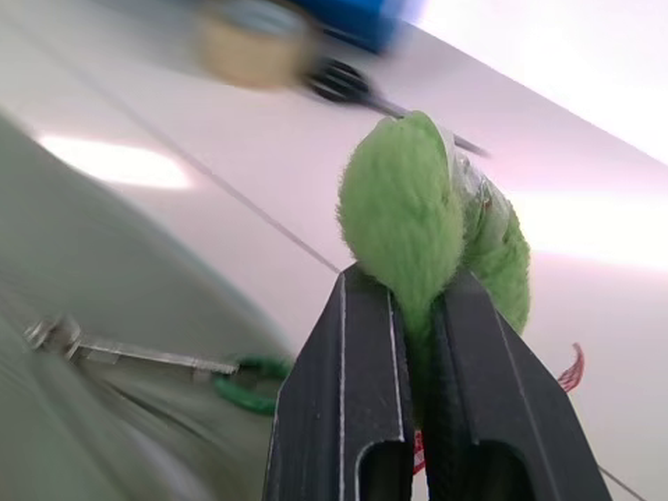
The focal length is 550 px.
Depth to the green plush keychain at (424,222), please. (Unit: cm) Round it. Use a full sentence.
From the lens, the green plush keychain at (424,222) is about 8 cm away.
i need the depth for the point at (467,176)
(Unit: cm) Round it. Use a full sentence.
Relative to the camera, the point at (467,176) sits at a depth of 10 cm.
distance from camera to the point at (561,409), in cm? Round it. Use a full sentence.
The camera is separated from the point at (561,409) by 6 cm.
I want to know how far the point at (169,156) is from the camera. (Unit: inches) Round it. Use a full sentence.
The point at (169,156) sits 15 in from the camera.
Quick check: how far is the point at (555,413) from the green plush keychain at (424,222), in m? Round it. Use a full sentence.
The distance from the point at (555,413) to the green plush keychain at (424,222) is 0.03 m.
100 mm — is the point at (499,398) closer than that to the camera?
yep
